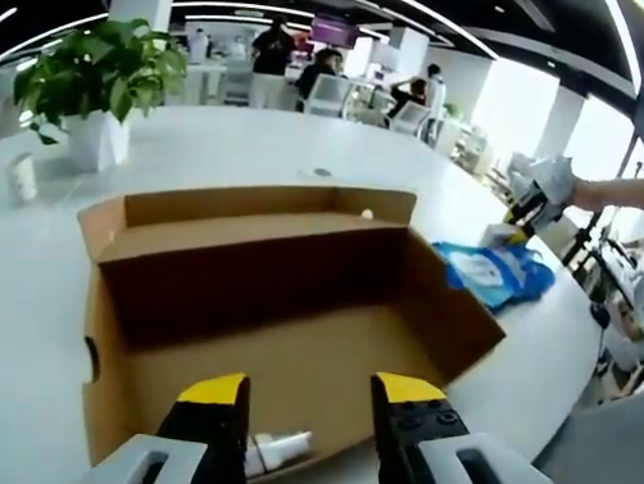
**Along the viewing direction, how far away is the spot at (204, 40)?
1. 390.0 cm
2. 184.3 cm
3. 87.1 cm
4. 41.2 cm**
1

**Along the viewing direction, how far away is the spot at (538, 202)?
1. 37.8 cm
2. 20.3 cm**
1

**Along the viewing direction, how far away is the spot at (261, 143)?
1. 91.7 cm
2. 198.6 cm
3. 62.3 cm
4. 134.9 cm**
3

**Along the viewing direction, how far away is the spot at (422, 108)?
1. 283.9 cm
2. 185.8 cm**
1

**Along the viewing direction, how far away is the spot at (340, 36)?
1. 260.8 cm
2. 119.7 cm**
1

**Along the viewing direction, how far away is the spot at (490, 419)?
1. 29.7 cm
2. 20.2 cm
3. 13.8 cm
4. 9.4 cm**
2

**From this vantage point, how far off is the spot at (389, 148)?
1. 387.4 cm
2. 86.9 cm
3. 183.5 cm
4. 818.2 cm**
2

